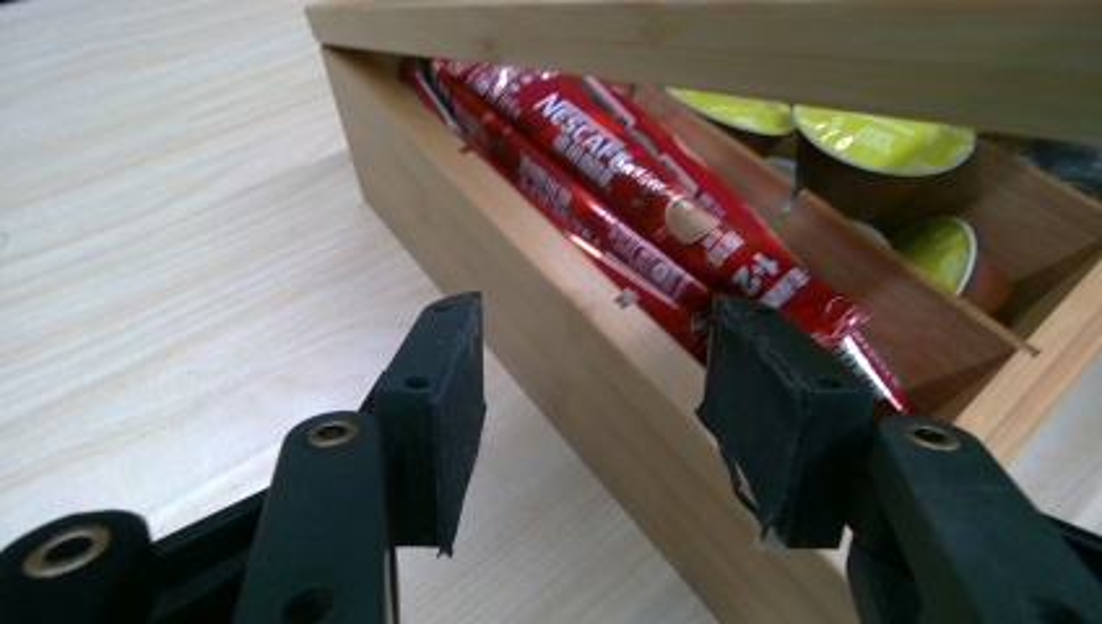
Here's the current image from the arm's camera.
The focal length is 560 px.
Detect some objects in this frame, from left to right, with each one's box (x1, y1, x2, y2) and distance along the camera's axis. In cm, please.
wooden box: [309, 0, 1102, 621], 13.9 cm
red coffee stick packet: [832, 330, 912, 413], 15.1 cm

